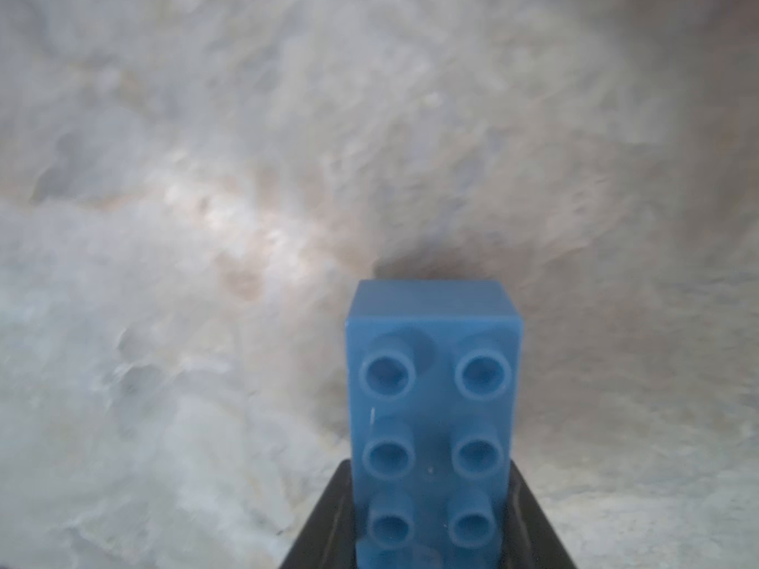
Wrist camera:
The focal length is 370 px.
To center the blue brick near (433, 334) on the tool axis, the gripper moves 0.1 in to the right and 1.8 in up.
